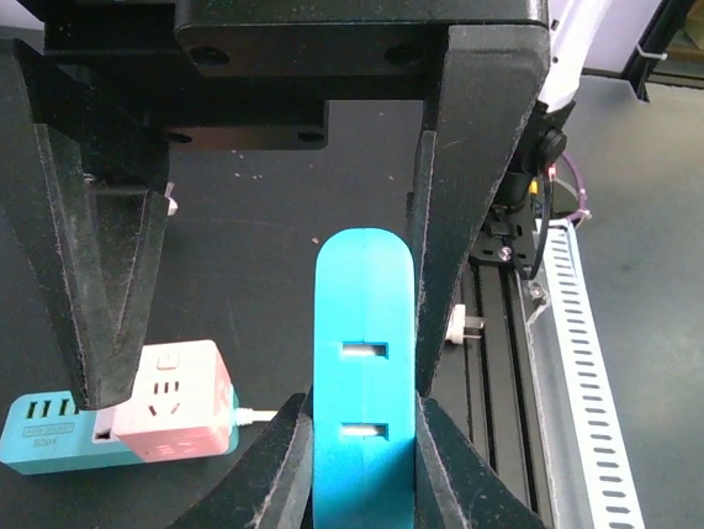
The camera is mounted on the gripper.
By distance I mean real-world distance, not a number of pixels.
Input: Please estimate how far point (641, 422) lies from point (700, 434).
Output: Roughly 51 millimetres.
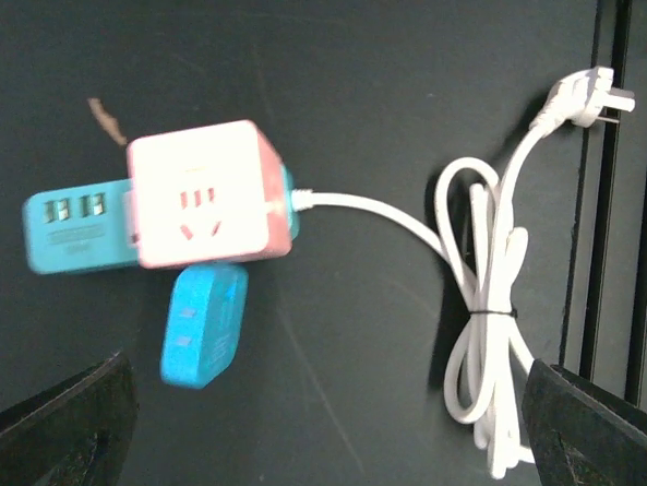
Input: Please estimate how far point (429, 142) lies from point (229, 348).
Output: Roughly 177 millimetres.
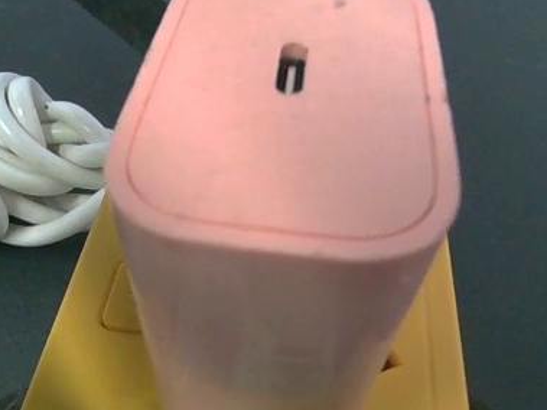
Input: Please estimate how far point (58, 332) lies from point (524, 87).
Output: Roughly 262 millimetres.
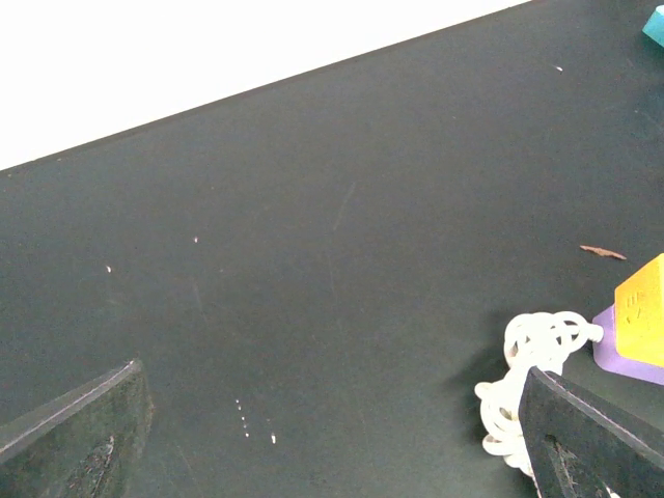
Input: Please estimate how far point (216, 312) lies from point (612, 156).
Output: Roughly 456 millimetres.
